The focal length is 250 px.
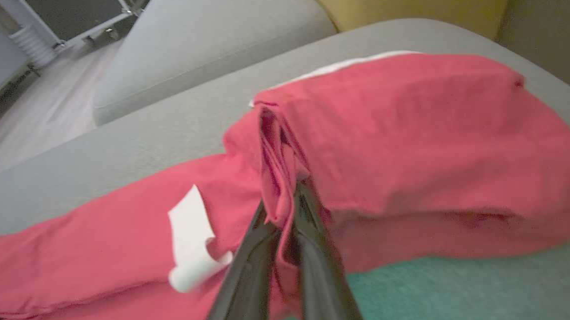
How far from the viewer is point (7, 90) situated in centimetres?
222.7

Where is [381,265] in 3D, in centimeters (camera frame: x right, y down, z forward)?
(5.1, 5.6, 12.8)

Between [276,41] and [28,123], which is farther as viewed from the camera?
[28,123]

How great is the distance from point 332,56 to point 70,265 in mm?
311

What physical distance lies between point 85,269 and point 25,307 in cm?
4.9

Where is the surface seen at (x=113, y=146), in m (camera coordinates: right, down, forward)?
(-0.200, -0.015, 0.284)

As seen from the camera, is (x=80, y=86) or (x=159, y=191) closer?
(x=159, y=191)

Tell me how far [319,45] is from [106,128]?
0.32 m

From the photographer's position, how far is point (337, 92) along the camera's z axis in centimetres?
15.7

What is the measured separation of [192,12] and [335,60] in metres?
0.50

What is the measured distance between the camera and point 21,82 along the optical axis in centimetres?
237.7

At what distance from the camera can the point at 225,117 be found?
0.837 ft

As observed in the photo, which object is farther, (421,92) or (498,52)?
(498,52)

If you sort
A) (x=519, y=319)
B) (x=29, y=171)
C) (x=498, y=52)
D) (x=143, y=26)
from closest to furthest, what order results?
(x=519, y=319)
(x=498, y=52)
(x=29, y=171)
(x=143, y=26)

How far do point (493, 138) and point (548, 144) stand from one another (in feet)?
0.08

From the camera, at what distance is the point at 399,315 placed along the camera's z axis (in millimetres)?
116

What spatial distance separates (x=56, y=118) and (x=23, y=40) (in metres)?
1.66

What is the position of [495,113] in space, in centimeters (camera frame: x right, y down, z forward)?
(11.7, -2.6, 13.7)

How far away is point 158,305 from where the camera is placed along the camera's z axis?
128mm

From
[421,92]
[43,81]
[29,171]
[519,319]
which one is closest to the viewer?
[519,319]

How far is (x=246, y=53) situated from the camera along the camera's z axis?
474 millimetres

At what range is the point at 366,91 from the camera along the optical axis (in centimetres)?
15.1

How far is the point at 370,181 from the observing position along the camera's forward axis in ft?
0.39
